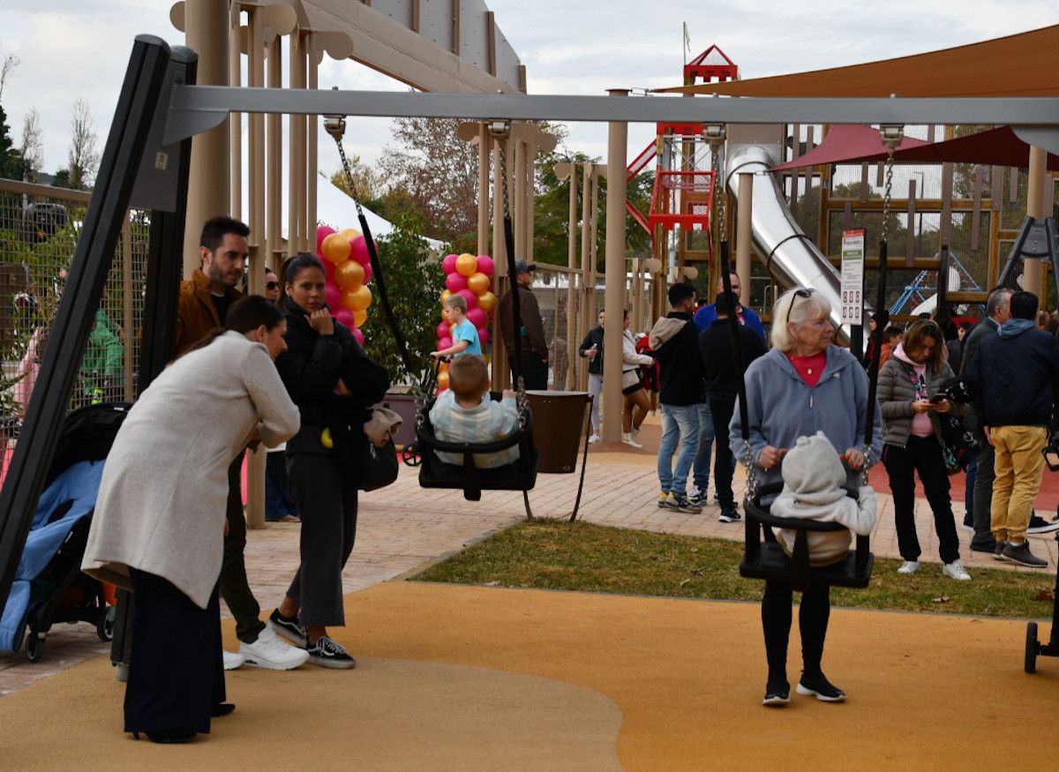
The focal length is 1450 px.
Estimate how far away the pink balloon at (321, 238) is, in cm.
1537.5
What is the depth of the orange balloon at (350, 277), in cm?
1473.4
